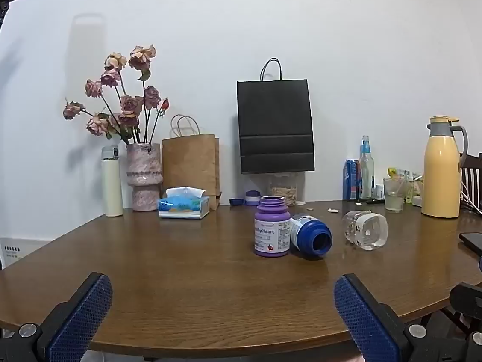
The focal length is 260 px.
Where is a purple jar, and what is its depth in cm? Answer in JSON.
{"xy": [272, 218], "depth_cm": 43.7}
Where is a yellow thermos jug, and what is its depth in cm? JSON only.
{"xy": [443, 164], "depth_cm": 57.7}
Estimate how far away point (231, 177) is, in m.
1.01
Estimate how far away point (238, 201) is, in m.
0.99
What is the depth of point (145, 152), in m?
0.88
